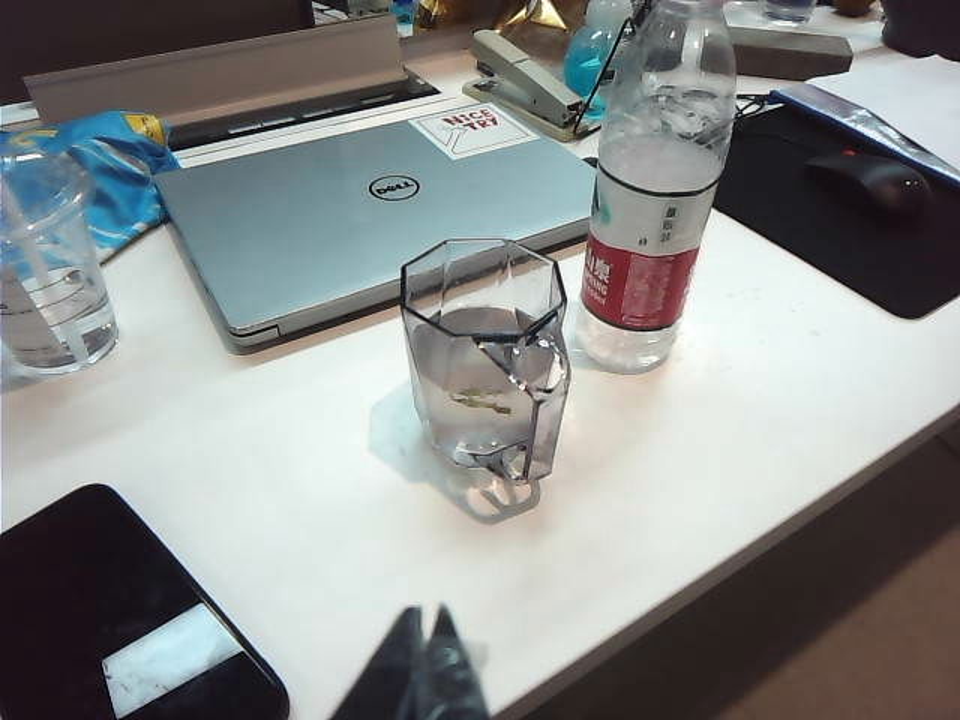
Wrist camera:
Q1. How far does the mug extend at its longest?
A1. 11.9 centimeters or so.

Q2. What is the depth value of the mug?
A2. About 29.6 centimeters from the camera.

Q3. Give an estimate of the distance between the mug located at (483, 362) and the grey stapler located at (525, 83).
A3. Just about 46.7 centimeters.

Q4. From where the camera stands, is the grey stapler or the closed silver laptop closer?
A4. The closed silver laptop is the nearer one.

